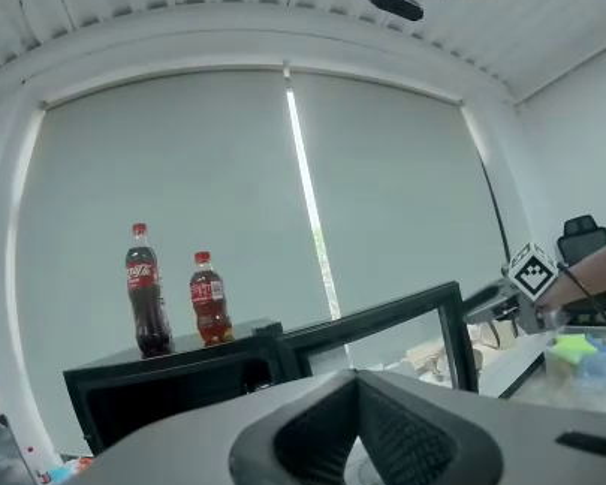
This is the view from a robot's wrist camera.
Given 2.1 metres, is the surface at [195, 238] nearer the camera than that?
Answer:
Yes
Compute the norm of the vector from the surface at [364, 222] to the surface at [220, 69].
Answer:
1.37 metres
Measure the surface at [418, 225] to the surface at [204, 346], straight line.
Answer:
1.37 metres
